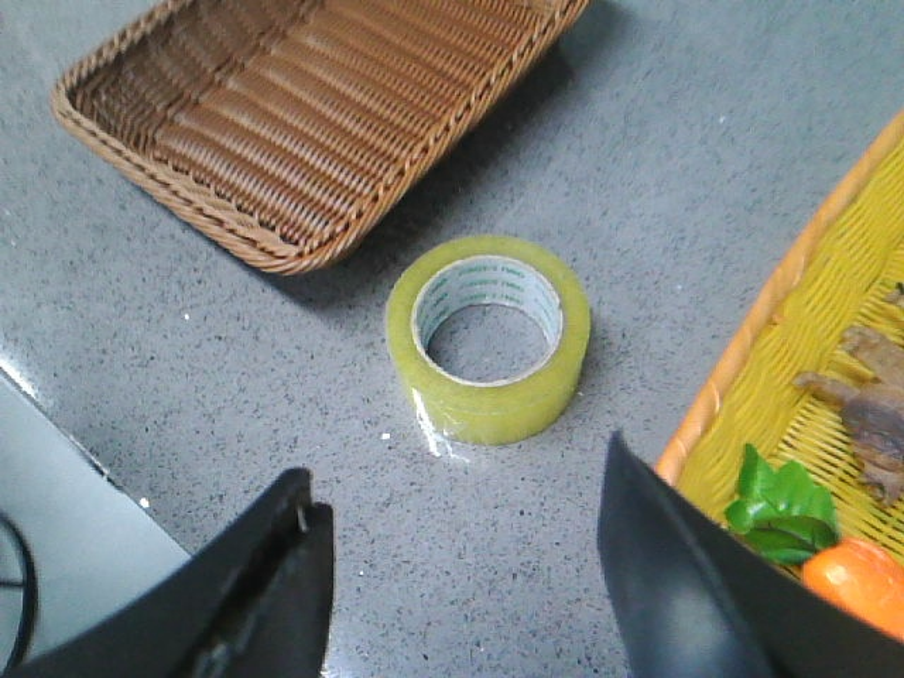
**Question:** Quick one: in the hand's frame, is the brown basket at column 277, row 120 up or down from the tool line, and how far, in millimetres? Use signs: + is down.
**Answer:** -31

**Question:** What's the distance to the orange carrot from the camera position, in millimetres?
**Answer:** 296

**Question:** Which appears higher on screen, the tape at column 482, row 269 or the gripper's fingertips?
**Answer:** the tape at column 482, row 269

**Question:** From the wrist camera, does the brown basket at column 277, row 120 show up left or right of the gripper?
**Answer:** left

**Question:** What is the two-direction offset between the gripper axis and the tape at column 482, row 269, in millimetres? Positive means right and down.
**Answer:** 15, 41

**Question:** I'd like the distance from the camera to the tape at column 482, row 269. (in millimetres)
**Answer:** 402

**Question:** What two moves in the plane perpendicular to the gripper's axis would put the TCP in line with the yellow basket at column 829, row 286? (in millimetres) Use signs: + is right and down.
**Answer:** 204, 45

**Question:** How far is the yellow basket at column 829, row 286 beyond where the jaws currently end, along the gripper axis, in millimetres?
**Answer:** 270

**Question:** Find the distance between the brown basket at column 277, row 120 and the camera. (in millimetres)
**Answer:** 503

